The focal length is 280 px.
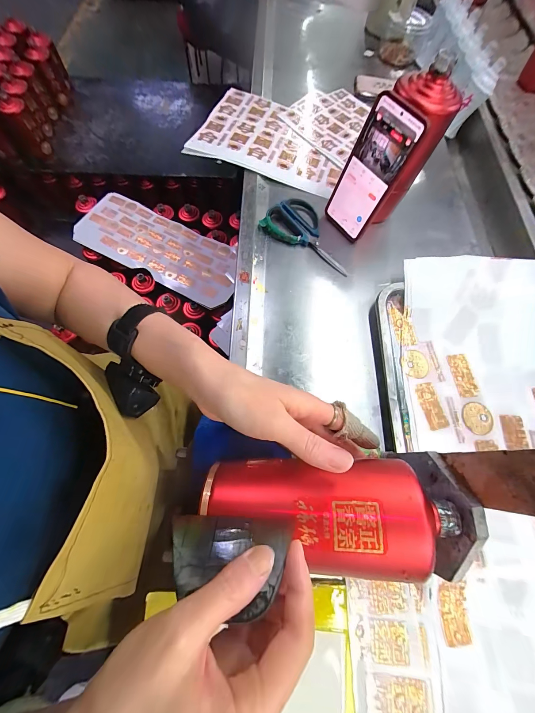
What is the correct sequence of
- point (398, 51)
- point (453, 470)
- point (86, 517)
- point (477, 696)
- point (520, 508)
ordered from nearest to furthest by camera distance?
point (86, 517), point (520, 508), point (453, 470), point (477, 696), point (398, 51)

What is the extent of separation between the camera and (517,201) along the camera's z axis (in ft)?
1.63

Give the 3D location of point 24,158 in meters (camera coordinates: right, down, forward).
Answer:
(-0.860, -0.700, 0.976)

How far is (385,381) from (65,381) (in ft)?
1.12

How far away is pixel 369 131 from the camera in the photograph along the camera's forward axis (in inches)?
14.54

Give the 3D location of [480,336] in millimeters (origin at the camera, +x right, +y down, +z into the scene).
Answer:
(309, -29, 400)

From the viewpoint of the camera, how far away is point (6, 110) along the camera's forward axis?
34.17 inches

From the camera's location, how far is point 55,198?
3.451 ft

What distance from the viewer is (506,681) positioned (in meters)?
0.27

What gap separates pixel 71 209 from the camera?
1.07 meters

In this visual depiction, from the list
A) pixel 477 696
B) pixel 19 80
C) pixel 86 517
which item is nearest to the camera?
pixel 86 517

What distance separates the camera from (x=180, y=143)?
1.02 m

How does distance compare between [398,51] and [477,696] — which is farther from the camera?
[398,51]

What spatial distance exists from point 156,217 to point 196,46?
876 mm

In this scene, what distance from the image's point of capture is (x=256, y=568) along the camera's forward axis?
168mm

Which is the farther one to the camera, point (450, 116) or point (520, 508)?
point (450, 116)

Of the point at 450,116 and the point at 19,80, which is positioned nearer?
the point at 450,116

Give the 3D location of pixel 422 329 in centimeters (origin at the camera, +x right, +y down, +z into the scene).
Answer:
(22.5, -4.0, 40.2)

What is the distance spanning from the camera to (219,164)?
0.99 metres

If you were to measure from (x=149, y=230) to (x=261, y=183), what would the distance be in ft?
2.02

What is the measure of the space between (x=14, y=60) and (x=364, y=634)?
5.580 ft

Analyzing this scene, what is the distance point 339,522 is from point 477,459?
0.12 metres

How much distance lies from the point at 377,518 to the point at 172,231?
3.305 feet
